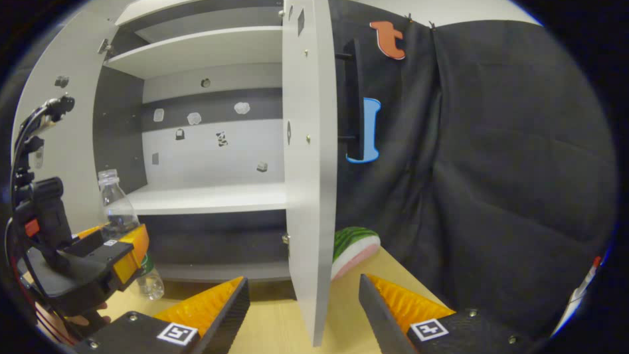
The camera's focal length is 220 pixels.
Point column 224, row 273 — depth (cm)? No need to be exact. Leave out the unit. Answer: 46
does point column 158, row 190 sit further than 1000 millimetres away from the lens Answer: No.
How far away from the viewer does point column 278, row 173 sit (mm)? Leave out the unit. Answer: 703
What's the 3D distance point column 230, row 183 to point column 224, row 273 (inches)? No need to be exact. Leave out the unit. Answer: 12
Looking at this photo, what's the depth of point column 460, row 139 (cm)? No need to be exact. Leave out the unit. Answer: 78
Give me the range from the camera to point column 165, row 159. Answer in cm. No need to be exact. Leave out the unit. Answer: 58
